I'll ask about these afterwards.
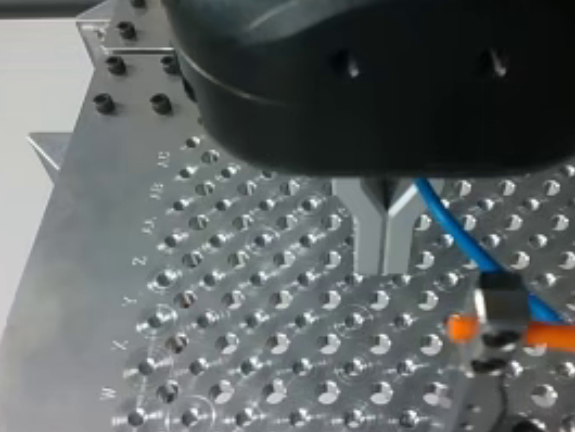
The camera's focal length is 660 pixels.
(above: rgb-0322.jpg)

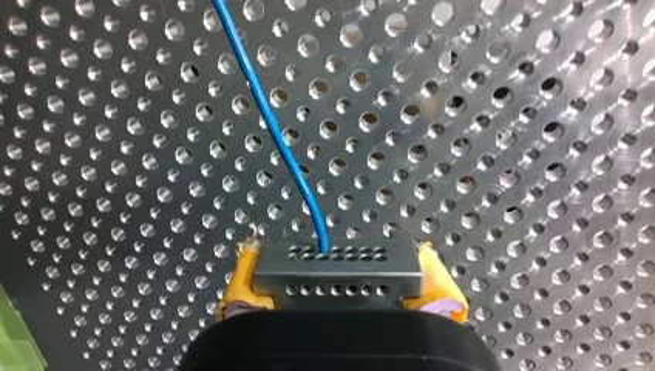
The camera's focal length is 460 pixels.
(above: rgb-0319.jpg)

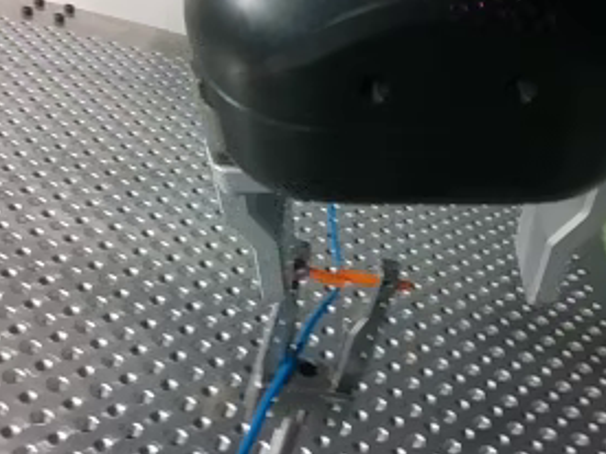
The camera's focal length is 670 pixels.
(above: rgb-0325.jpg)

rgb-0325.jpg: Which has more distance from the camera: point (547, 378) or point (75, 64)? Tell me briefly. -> Point (75, 64) lies farther out.
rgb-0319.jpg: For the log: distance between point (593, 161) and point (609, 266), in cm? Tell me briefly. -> About 5.9 cm.
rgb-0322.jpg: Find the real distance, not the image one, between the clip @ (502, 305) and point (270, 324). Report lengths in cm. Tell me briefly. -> I'd say 19.6 cm.
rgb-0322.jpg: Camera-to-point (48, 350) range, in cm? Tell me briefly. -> I'd estimate 26.9 cm.
